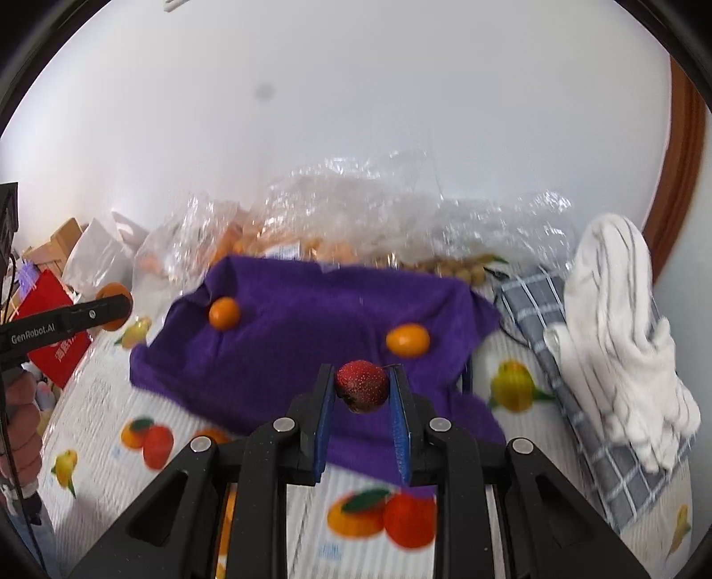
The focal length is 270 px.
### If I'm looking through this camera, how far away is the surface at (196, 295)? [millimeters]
305 mm.

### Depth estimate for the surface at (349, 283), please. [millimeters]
333 mm.

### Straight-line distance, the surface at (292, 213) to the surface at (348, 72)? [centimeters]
21.9 cm.

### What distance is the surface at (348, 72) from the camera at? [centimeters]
26.8 cm.

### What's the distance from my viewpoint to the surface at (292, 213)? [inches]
14.5 in.

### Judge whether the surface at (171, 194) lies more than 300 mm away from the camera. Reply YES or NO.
YES.

